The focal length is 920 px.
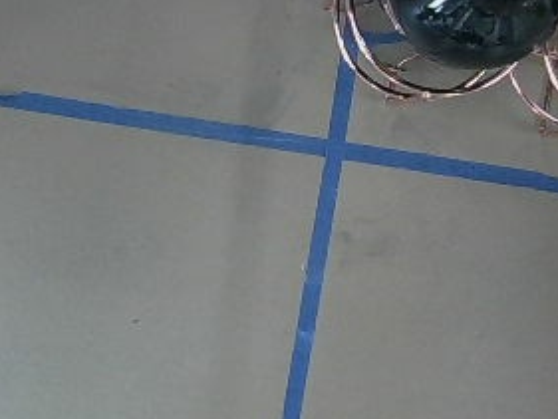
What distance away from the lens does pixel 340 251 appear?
510mm

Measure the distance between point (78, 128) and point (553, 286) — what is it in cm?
27.7

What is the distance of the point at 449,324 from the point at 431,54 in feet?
0.677

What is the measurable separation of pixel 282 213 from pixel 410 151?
0.078 m

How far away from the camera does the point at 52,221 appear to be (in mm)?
503

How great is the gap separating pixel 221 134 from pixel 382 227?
0.103 meters

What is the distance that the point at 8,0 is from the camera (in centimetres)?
49.3

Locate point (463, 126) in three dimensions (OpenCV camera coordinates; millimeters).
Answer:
(103, -46, 507)

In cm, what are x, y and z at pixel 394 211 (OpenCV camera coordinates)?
(6.4, 0.1, 50.9)

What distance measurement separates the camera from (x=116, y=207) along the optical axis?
504 millimetres

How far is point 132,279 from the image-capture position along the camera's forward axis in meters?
0.507

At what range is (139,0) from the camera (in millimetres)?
495

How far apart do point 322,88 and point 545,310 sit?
176 mm

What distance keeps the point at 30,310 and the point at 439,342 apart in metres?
0.226

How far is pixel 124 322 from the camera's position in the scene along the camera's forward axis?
509 millimetres

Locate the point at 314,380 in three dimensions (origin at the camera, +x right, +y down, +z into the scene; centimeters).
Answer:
(2.0, 9.4, 51.5)

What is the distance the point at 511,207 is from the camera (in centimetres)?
51.1

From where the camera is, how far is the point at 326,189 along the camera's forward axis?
0.507 meters
